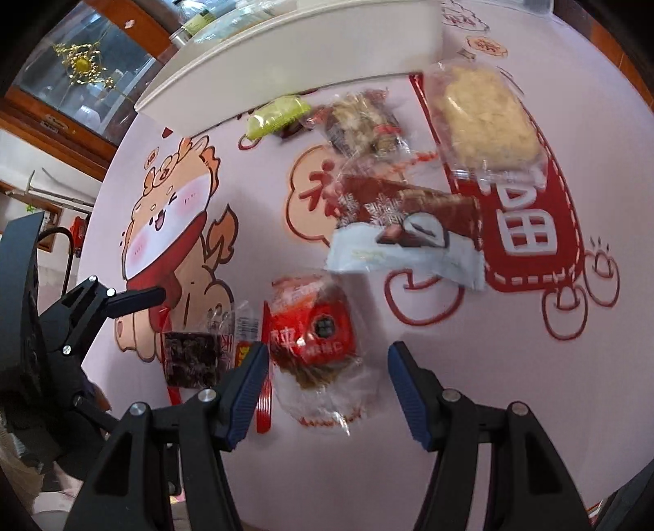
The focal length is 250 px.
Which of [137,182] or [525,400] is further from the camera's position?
[137,182]

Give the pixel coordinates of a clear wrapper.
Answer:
(315,335)

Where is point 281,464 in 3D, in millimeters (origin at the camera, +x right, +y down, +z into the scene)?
(-31, 120, 129)

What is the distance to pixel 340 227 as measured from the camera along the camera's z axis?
0.397 ft

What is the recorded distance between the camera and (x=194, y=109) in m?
0.186

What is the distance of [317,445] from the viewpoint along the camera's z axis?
126 millimetres

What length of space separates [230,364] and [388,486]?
0.413 feet

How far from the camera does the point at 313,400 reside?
0.364 feet

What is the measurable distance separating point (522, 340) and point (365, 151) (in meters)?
0.137

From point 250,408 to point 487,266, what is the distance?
0.440 ft

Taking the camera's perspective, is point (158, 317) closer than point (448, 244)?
No

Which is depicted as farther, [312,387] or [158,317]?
[158,317]

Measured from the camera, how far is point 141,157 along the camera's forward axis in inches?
11.57

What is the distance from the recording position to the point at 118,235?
259 millimetres

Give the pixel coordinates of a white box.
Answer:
(286, 57)

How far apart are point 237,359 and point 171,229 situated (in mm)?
150

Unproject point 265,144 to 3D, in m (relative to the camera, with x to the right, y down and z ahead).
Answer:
(-0.053, -0.117, 0.186)

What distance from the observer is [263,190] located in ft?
0.571

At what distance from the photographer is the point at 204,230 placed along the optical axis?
188mm
